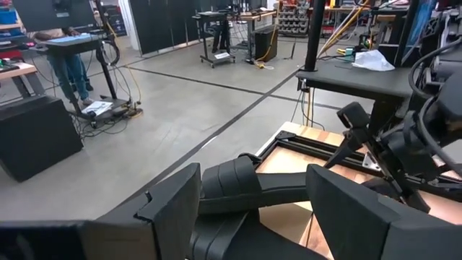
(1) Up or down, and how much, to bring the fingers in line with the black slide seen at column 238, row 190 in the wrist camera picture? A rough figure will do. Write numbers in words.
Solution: down fifteen centimetres
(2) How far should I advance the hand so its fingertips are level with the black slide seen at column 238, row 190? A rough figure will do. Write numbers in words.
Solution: twenty-one centimetres
